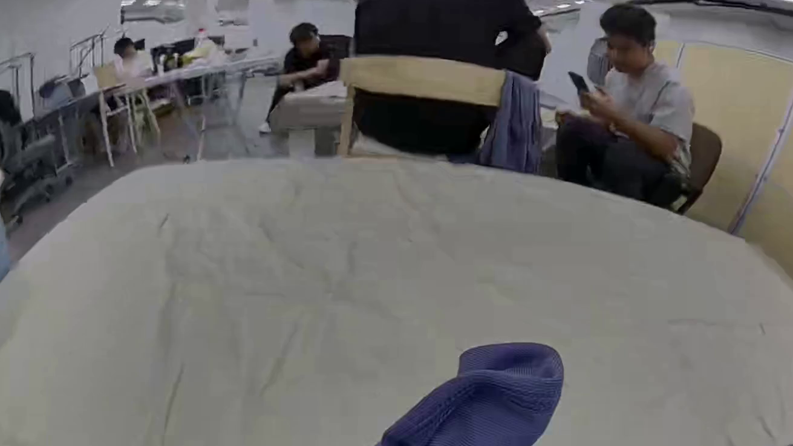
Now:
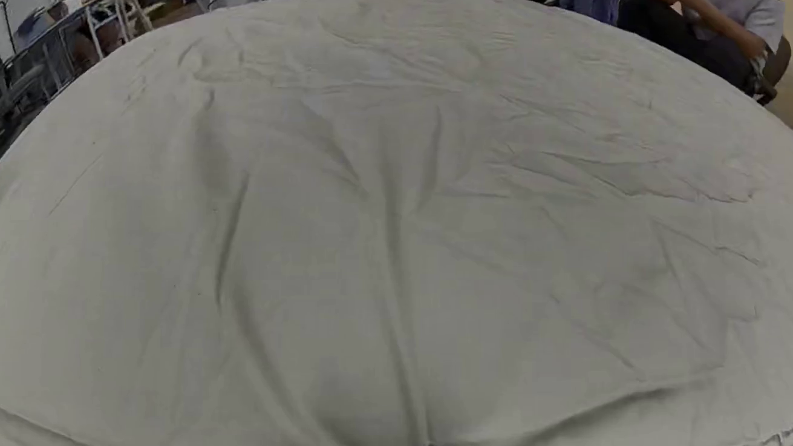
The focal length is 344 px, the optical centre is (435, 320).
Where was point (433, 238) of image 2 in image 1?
[276, 404]
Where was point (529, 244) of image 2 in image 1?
[328, 409]
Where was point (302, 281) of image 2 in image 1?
[210, 422]
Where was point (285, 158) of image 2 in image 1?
[213, 344]
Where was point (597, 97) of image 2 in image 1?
[445, 275]
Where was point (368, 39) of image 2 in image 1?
[289, 231]
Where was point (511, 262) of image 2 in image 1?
[314, 420]
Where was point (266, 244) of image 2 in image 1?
[197, 399]
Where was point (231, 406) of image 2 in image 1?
out of view
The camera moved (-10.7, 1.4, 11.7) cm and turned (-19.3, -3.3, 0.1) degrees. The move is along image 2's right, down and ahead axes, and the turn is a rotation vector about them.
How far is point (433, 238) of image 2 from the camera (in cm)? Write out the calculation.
In image 1: (276, 404)
Lens distortion: too large to triangulate
Estimated depth ≈ 13.8 cm
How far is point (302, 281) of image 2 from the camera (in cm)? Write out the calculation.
In image 1: (210, 422)
Lens distortion: too large to triangulate
Estimated depth ≈ 12.3 cm
